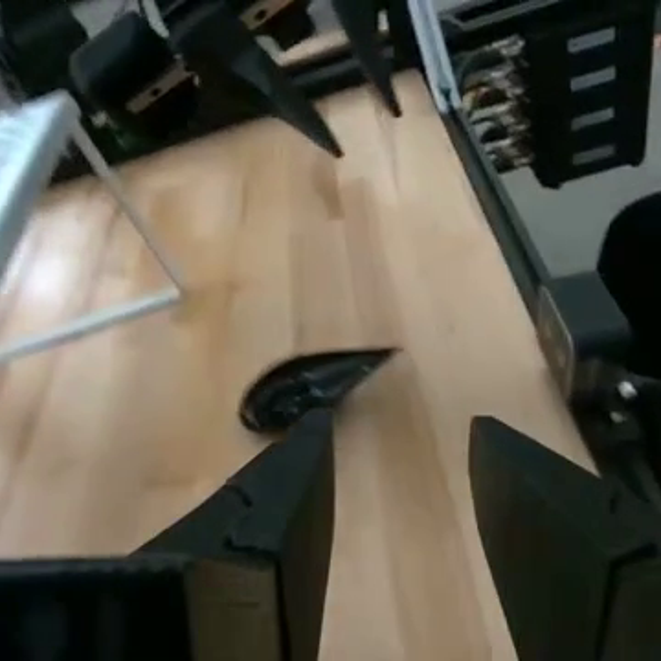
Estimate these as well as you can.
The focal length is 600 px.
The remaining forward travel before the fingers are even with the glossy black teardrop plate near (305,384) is 0.20 m.
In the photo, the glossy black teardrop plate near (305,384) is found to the left of the gripper.
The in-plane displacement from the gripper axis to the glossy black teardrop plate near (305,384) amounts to 0.04 m left and 0.08 m down.
